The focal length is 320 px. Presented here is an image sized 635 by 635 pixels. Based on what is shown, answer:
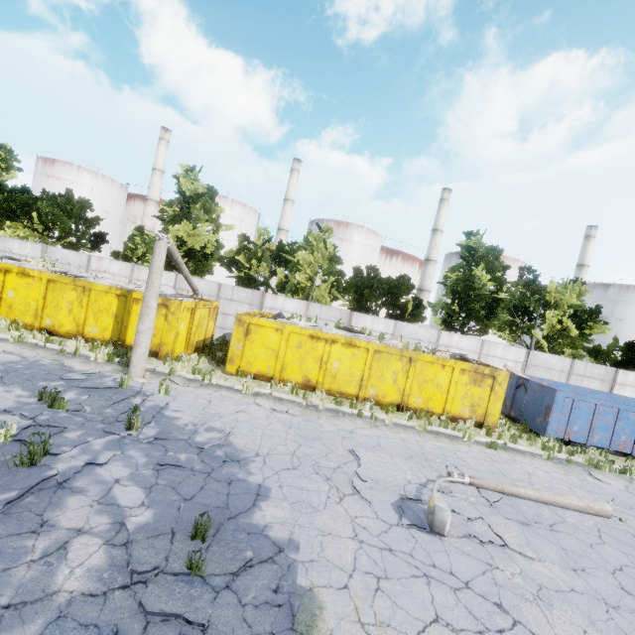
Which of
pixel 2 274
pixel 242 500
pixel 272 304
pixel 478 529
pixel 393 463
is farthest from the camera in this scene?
pixel 272 304

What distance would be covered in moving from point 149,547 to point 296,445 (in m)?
4.31

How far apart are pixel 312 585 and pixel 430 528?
2619 millimetres

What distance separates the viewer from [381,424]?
11383mm

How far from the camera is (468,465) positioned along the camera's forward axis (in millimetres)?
9375

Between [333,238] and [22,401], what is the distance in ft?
150

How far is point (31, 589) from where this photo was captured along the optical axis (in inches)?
137

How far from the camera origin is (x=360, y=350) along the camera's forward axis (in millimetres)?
13344

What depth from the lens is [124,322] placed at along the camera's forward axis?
13.4 m

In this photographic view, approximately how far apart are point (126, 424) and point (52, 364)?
18.3ft

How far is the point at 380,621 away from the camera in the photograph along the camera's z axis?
13.1 ft

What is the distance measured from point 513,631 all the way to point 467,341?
59.1 ft

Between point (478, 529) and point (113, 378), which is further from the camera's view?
point (113, 378)

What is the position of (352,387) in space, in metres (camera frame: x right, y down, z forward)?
(1.49, 2.95, 13.41)

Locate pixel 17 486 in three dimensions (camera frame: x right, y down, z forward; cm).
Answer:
(-451, 254, 477)

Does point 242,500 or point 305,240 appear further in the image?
point 305,240

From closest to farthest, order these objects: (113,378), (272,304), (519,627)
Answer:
(519,627), (113,378), (272,304)

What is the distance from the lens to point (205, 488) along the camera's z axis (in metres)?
5.80

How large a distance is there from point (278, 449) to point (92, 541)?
4.15m

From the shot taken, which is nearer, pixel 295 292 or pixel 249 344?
pixel 249 344

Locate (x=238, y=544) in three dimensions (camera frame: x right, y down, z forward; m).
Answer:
(-1.15, 3.31, 4.63)

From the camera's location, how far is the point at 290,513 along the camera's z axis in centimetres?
562

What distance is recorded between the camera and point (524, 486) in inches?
318
